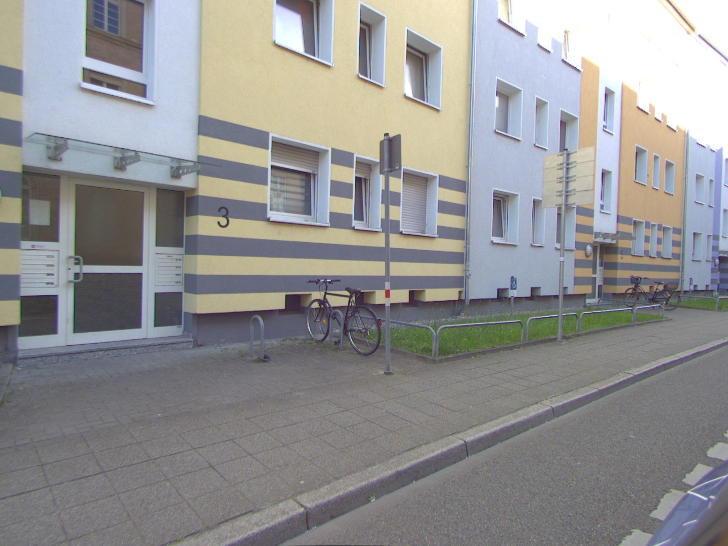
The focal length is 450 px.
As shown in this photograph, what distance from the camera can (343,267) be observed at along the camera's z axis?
839cm

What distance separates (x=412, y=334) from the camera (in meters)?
7.73

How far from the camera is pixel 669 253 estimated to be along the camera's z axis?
21.1 meters

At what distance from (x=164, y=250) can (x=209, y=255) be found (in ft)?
2.17

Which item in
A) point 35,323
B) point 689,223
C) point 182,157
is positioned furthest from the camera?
point 689,223

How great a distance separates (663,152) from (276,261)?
19.1 meters

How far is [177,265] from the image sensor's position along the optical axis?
21.7ft

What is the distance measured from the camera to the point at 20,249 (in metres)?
4.91

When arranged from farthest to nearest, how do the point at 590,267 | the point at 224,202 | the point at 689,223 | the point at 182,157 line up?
the point at 689,223 → the point at 590,267 → the point at 224,202 → the point at 182,157

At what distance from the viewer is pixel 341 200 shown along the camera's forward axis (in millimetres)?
8283

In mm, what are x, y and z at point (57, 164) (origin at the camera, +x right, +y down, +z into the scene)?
(-3670, -1247, 5197)

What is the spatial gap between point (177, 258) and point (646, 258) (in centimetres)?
1858

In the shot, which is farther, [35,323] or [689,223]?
[689,223]

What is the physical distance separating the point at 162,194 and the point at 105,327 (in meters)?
1.98

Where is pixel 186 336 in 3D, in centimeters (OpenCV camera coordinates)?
(-264, 90, 659)

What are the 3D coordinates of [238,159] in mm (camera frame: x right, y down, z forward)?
(-1924, -1672, 6795)

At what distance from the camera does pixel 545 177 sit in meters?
9.13

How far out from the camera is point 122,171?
18.7 feet

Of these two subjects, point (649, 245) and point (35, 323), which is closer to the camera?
point (35, 323)

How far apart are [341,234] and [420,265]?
2361mm

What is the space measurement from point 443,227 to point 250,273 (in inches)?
200

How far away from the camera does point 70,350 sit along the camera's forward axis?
212 inches

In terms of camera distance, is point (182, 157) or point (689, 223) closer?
point (182, 157)
